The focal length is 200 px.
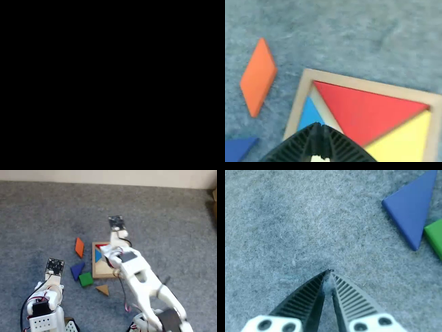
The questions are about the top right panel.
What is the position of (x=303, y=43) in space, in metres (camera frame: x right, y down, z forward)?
(-0.029, -0.037, 0.200)

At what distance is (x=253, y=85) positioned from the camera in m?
0.19

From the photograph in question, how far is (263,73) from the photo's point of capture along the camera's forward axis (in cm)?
18.7

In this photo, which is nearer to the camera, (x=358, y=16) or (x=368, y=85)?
(x=368, y=85)

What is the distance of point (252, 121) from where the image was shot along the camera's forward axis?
18.8cm

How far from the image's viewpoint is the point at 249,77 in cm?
18.8

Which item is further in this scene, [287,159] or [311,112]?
[311,112]

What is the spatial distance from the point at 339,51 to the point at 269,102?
80 mm

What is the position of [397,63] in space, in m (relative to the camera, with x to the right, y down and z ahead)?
(0.057, -0.016, 0.184)

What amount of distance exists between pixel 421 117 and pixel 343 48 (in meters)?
0.09

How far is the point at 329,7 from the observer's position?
20.6cm

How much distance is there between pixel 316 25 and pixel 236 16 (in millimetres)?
86

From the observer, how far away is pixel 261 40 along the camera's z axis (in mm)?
195

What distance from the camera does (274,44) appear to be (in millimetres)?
204

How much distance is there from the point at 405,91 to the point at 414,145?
1.68 inches

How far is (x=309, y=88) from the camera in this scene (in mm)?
179

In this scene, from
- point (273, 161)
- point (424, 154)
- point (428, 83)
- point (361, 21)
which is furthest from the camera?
point (361, 21)

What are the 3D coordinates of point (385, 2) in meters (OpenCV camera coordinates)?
(0.050, -0.075, 0.200)

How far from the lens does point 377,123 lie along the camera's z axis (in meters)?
0.16

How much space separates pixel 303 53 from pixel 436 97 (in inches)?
4.84

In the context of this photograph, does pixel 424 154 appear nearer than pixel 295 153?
No

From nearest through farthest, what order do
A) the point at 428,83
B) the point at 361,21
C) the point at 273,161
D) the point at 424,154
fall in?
the point at 273,161 → the point at 424,154 → the point at 428,83 → the point at 361,21

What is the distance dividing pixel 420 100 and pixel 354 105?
0.05 m
